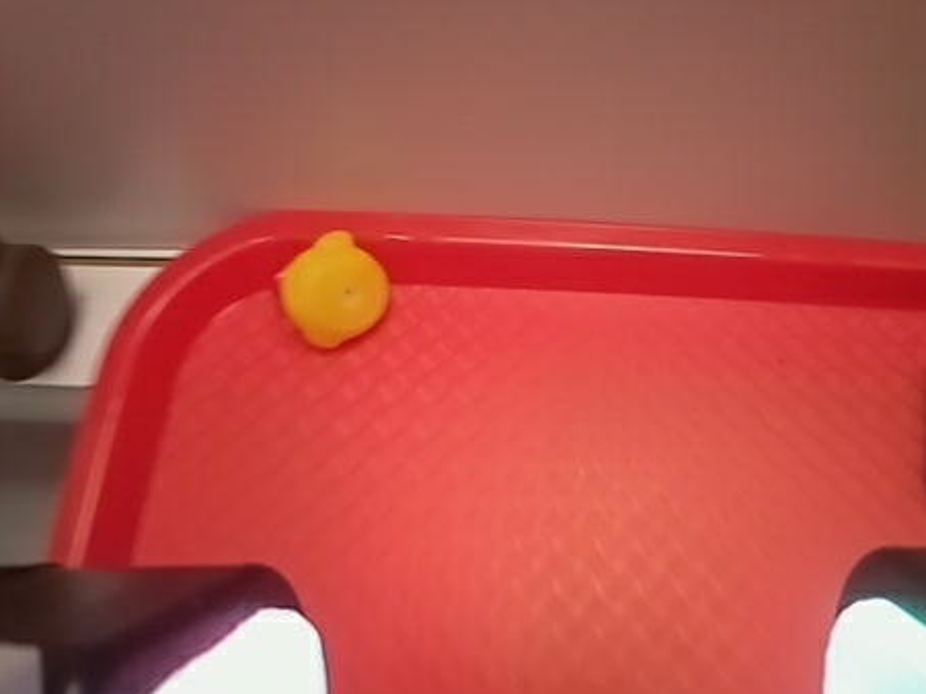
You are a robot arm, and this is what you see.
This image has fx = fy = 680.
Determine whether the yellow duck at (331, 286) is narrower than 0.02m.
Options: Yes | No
No
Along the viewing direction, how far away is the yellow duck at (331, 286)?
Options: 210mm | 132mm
210mm
